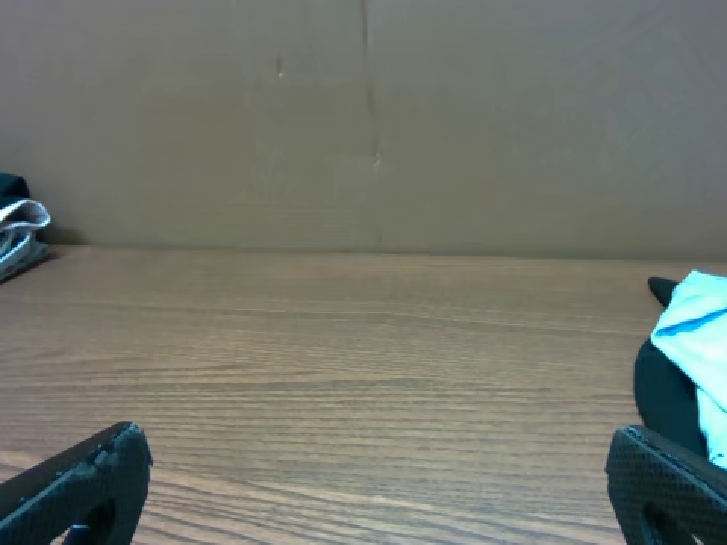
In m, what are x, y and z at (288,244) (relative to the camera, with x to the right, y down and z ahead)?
(-0.101, -0.038, 0.672)

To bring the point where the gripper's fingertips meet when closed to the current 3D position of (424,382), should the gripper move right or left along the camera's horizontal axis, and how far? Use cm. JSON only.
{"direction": "right", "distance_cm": 4.8}

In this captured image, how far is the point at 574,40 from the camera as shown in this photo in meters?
0.484

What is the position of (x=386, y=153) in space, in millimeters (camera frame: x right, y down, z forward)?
(28, -140, 580)

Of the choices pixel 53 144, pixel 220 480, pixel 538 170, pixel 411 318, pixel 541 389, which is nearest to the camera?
pixel 220 480

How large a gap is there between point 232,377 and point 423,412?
0.167 meters

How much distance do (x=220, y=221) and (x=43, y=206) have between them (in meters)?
0.237

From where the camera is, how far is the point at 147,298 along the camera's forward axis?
1.874ft

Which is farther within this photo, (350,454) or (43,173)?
(43,173)

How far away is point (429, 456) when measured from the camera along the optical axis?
1.088 feet

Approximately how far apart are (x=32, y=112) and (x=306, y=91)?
379mm

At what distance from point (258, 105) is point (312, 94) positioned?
0.225ft

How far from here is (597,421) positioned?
34.9cm

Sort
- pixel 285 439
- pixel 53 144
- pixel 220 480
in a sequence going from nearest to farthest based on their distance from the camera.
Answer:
pixel 220 480, pixel 285 439, pixel 53 144

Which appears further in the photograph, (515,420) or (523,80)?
(523,80)

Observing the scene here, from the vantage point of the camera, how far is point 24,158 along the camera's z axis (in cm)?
68.9

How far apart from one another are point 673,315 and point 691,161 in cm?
20.2

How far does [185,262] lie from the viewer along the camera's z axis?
66.2cm

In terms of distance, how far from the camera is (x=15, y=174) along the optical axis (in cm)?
70.6

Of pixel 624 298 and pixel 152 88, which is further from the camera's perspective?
pixel 152 88

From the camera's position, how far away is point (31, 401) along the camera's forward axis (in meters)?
0.414

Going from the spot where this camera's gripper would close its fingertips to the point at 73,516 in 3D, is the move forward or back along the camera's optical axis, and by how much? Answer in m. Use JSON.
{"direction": "back", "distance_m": 0.021}

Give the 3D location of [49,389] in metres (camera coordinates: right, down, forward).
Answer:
(-0.270, 0.101, 0.427)

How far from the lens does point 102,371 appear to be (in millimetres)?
448

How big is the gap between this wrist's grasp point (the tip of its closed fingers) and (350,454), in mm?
260

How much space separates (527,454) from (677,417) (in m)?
0.107

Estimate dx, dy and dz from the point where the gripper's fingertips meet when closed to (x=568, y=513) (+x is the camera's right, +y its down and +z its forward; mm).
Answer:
(119, 108, 190)
